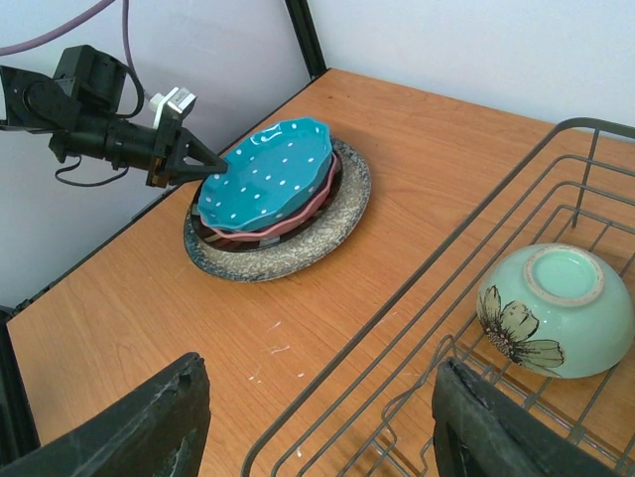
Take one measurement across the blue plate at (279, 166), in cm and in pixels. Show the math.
Actual size ≈ 19.1 cm
Edges: (200, 211), (331, 145)
Apparent size = √((331 - 200)² + (211 - 145)²) = 147 px
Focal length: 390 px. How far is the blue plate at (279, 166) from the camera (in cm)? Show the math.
Distance from the camera = focal length × actual size / apparent size = 390 × 19.1 / 147 = 50.7 cm
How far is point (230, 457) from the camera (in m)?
0.36
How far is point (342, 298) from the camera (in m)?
0.43
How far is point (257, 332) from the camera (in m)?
0.44
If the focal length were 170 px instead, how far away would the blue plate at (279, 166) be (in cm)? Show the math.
Distance from the camera = focal length × actual size / apparent size = 170 × 19.1 / 147 = 22.1 cm
